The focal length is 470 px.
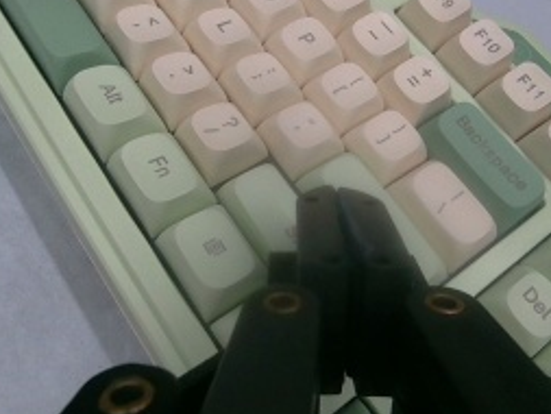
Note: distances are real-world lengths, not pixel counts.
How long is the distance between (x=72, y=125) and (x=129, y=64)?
0.02m

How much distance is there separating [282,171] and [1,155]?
80 millimetres

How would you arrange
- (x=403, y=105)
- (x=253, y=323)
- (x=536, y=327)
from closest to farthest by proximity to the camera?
(x=253, y=323), (x=536, y=327), (x=403, y=105)

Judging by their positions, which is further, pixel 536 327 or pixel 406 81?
pixel 406 81

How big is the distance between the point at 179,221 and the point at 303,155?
0.114 feet

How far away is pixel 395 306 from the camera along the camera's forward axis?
7.5 cm

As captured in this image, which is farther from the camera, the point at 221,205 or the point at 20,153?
the point at 20,153

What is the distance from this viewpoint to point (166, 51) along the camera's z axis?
126 millimetres

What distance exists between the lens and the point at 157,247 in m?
0.11

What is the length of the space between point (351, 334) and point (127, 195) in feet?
0.20

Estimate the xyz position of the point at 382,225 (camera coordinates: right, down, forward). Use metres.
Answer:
(0.020, 0.003, 0.086)

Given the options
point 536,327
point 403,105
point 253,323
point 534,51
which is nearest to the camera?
point 253,323

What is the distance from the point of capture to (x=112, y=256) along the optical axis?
0.11 m

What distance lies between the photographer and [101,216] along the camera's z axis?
11.0cm

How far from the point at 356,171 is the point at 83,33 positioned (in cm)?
7.9

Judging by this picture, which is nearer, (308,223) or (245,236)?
(308,223)

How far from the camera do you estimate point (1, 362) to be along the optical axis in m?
0.11

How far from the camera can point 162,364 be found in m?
0.10

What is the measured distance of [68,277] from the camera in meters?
0.12

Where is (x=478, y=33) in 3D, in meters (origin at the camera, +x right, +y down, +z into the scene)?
(0.061, -0.052, 0.140)

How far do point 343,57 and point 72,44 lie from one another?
0.07 meters

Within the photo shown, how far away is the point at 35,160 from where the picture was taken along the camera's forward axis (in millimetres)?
122

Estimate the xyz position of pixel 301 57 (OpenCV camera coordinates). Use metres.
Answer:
(0.007, -0.041, 0.132)
